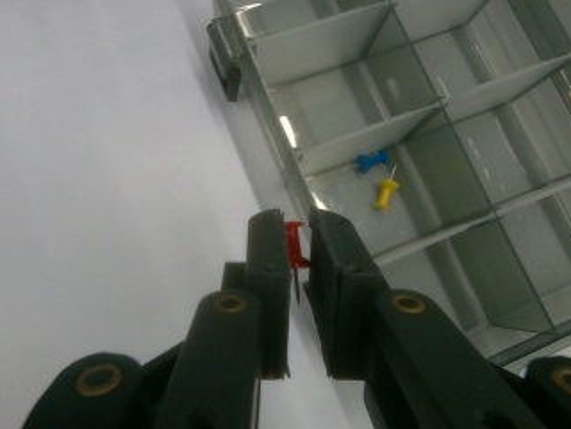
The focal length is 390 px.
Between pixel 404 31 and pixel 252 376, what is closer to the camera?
pixel 252 376

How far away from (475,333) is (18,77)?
0.245 meters

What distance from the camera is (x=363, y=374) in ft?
0.254

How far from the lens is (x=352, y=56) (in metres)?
0.193

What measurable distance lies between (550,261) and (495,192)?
0.042 meters

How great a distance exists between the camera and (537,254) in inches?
7.68

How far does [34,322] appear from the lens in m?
0.160

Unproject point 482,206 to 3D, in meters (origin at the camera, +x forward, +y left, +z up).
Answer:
(0.156, -0.076, 0.003)

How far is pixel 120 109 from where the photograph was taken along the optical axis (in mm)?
181

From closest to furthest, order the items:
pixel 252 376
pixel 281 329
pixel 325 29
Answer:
pixel 252 376 < pixel 281 329 < pixel 325 29

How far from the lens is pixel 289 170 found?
0.154 metres

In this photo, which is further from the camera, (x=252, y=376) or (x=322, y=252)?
(x=322, y=252)

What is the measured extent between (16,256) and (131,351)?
0.066 m

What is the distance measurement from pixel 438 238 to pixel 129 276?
0.436 feet

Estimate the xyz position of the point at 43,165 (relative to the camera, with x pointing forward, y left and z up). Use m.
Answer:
(0.172, 0.112, 0.023)

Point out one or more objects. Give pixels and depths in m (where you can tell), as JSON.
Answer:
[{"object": "red pushpin", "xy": [293, 245]}, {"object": "blue pin", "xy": [370, 161], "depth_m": 0.184}, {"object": "yellow pin", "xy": [388, 192], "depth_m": 0.183}]

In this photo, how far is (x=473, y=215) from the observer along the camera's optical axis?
0.162m

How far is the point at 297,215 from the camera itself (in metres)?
0.179
